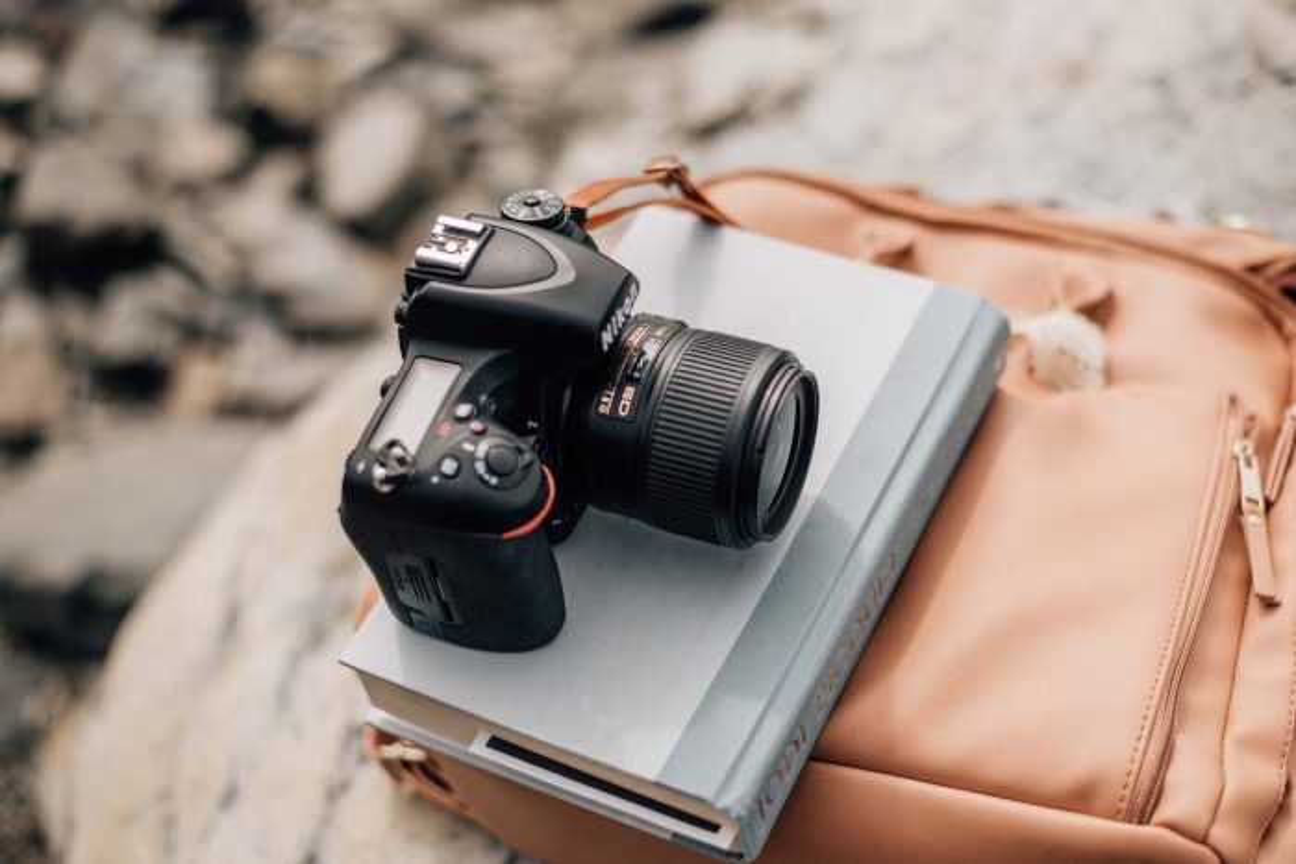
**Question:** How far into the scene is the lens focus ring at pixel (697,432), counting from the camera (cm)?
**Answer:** roughly 69.5 cm

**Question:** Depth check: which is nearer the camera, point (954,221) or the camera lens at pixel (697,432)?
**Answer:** the camera lens at pixel (697,432)

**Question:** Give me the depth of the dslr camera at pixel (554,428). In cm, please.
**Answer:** roughly 72.2 cm

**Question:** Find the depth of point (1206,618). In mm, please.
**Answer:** roughly 738 mm

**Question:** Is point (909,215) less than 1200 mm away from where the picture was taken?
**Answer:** yep

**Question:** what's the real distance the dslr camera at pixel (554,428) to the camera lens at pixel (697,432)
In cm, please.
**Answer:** roughly 5.6 cm

